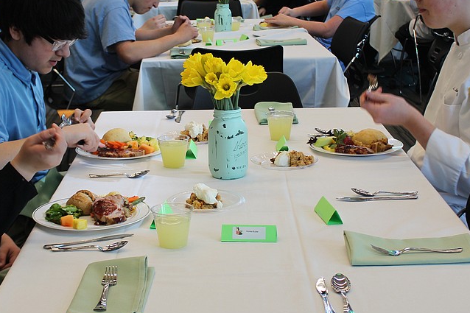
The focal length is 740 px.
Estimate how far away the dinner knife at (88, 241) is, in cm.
162.0
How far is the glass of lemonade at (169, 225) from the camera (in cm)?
155.8
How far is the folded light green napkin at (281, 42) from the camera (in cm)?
435.5
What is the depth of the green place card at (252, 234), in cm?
161.2
